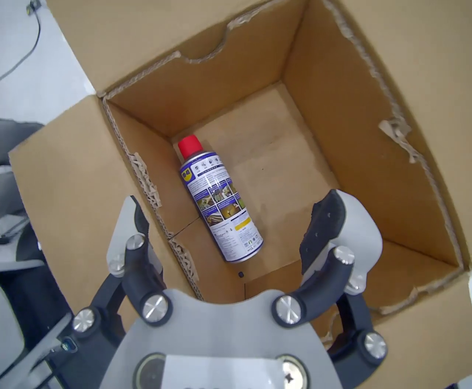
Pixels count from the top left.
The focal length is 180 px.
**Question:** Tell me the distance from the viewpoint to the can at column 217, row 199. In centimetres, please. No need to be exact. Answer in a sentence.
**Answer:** The range from the camera to the can at column 217, row 199 is 24 centimetres.

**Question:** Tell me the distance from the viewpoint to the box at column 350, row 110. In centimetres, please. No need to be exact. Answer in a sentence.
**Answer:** The range from the camera to the box at column 350, row 110 is 18 centimetres.

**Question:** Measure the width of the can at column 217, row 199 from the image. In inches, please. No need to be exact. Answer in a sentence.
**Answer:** The width across the can at column 217, row 199 works out to 2 inches.

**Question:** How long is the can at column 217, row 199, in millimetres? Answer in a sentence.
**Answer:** The overall length of the can at column 217, row 199 works out to 193 millimetres.

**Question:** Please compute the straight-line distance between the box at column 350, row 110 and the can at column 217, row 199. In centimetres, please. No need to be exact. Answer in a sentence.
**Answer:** The vector from the box at column 350, row 110 to the can at column 217, row 199 has a length of 19 centimetres.

